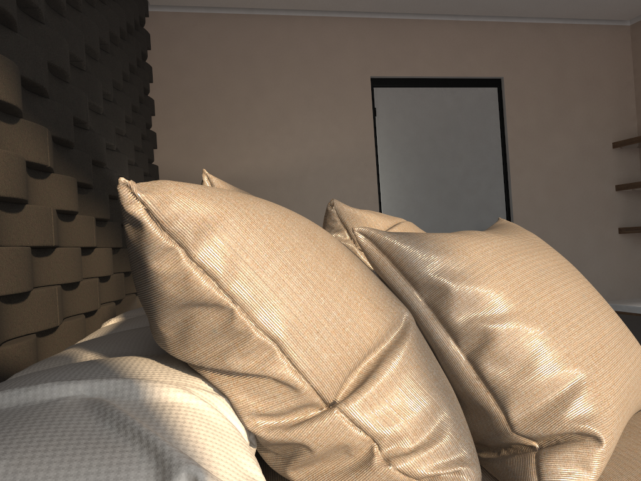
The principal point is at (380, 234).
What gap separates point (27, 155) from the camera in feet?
4.21

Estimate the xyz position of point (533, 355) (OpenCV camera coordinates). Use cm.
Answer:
(21, 16, 75)

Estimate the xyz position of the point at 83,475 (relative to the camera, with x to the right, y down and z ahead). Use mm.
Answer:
(-255, 206, 471)

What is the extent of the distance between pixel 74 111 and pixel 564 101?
3.43 m

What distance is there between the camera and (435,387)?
730 millimetres

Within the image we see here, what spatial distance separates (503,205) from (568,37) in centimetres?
137

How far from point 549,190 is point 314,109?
5.96ft

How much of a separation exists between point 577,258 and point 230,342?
12.6 ft

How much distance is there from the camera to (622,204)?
4.23 m

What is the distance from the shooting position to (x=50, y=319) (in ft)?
4.37

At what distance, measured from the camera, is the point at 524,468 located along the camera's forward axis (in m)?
0.71

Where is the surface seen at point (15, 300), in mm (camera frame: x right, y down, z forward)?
(-802, 143, 1210)

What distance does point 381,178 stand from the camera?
385cm

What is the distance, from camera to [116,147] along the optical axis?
7.73ft

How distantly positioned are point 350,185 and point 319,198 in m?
0.23

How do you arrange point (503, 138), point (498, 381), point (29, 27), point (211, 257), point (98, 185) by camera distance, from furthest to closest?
point (503, 138), point (98, 185), point (29, 27), point (498, 381), point (211, 257)

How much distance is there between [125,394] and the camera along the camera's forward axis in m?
0.61

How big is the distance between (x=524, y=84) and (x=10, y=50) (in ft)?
11.4

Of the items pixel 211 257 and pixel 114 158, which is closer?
pixel 211 257

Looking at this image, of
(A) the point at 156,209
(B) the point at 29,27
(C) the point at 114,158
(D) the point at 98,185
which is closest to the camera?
(A) the point at 156,209

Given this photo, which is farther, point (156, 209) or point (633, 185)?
point (633, 185)

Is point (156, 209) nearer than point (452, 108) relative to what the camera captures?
Yes

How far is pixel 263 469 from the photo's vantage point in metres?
0.84
